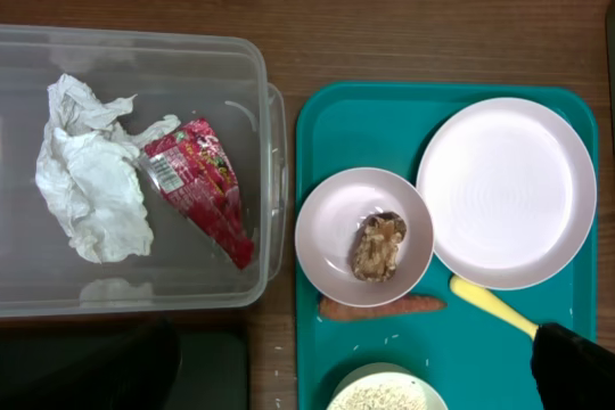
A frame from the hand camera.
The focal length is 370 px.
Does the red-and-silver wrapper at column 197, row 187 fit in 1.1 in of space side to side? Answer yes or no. No
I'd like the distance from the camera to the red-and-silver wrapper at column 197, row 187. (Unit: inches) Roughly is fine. 13 in
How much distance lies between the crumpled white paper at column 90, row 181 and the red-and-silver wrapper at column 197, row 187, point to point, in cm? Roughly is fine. 8 cm
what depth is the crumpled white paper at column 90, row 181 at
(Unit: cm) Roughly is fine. 30 cm
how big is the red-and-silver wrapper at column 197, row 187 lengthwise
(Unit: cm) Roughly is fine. 13 cm
